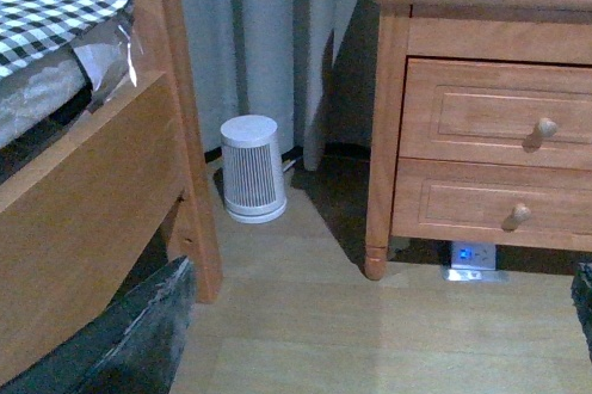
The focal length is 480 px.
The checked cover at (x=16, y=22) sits 42.0 cm from the gripper's fingertips.
